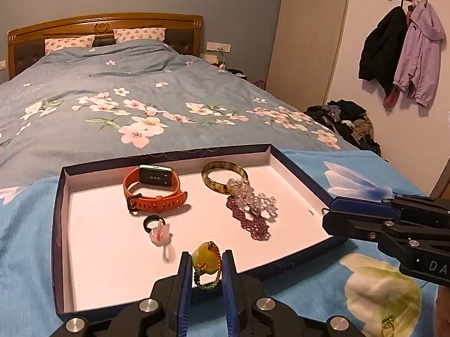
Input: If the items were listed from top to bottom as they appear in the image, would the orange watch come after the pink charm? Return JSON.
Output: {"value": "no"}
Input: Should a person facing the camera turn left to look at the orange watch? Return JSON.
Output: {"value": "no"}
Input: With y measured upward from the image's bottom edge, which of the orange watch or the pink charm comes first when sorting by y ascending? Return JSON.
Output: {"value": "the pink charm"}
